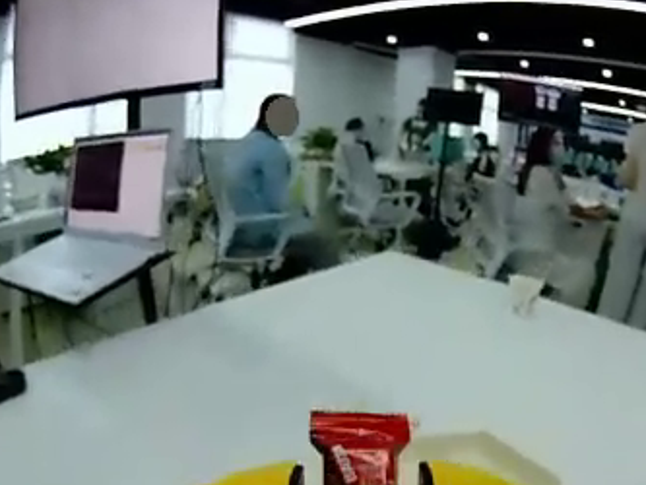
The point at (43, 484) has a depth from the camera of 32.6 centimetres.
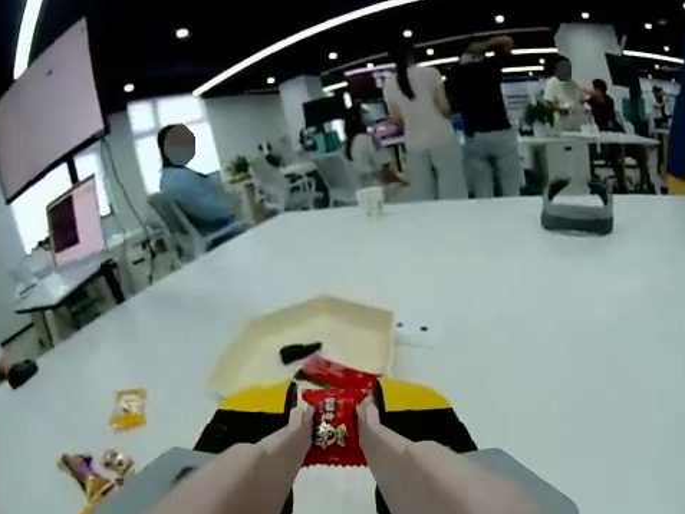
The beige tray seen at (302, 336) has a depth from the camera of 38.0 centimetres.
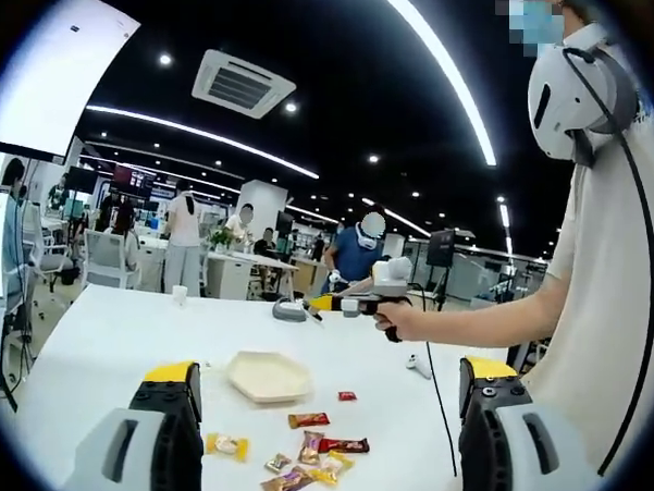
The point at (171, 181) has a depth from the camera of 533.9 centimetres.
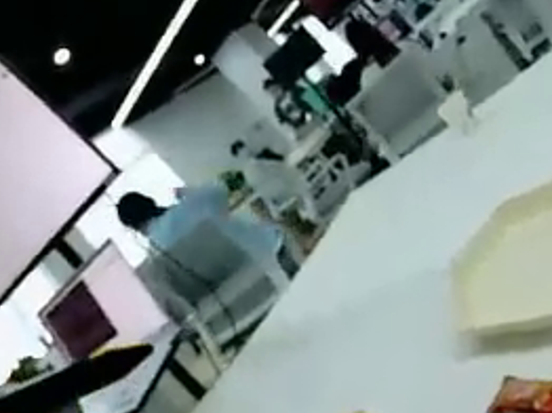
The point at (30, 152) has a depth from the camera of 76.1 centimetres.
